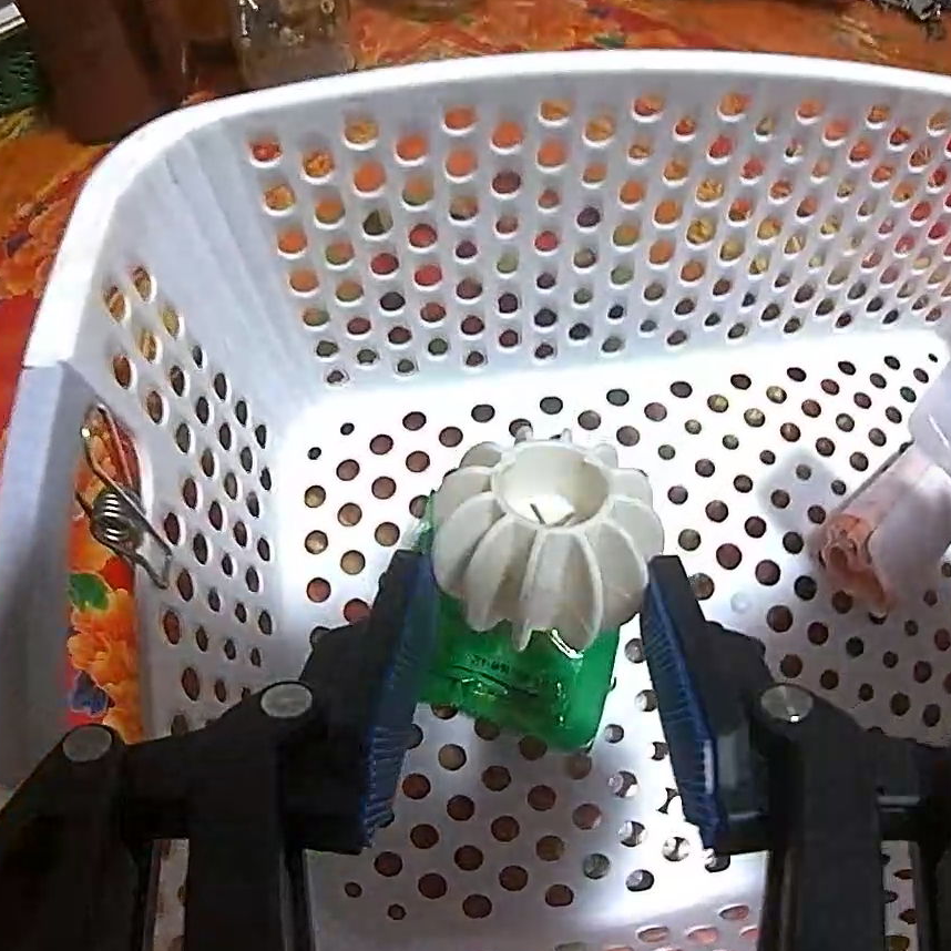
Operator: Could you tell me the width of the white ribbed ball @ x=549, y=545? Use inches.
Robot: 1.6 inches
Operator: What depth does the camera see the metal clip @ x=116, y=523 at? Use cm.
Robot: 11.1 centimetres
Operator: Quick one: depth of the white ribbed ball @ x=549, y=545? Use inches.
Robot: 4.2 inches
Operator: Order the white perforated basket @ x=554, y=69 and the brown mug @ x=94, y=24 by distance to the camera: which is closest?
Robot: the white perforated basket
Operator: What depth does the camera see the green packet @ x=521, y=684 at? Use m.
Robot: 0.161 metres
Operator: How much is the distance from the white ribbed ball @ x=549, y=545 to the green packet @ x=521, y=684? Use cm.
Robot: 7.4 centimetres
